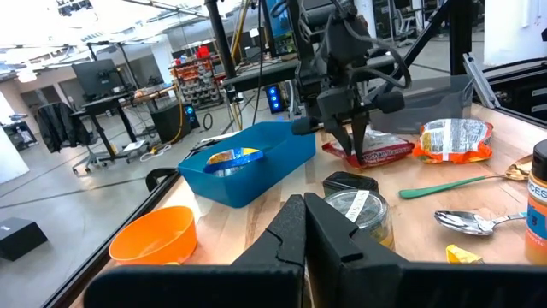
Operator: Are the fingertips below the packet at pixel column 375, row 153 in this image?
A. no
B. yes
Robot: B
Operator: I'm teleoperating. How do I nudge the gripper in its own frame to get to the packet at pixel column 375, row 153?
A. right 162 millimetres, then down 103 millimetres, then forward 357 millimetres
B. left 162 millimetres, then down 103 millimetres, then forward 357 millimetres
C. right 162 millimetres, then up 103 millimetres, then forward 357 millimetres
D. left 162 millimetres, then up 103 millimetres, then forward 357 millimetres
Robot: A
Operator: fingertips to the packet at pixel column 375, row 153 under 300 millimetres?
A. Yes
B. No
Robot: B
